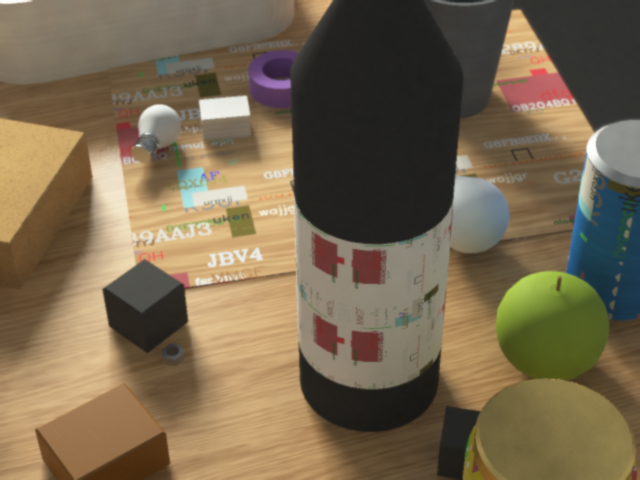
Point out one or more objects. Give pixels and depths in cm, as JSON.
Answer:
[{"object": "block", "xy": [225, 118], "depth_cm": 96.3}, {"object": "bulb", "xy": [155, 132], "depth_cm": 94.3}]

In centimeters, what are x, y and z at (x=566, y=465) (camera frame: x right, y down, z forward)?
(12.3, 11.2, 62.5)

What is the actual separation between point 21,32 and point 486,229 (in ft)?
1.364

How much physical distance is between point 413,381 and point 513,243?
184 mm

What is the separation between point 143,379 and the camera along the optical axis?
31.35 inches

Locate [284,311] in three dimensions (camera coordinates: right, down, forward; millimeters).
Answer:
(-24, 48, 839)

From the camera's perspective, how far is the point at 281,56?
1.025 meters

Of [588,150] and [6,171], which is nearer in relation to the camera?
[588,150]

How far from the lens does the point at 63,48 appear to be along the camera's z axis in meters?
1.023

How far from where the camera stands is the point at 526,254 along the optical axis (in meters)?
0.878

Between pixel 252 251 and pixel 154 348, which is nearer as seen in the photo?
pixel 154 348

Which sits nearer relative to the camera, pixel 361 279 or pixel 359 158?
pixel 359 158

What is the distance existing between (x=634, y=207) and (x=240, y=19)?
42.9 cm

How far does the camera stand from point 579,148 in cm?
96.3

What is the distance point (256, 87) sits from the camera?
100.2 cm

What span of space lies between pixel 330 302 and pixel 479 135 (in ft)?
1.062

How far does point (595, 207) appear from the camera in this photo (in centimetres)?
77.7

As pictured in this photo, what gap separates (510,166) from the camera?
3.109 feet
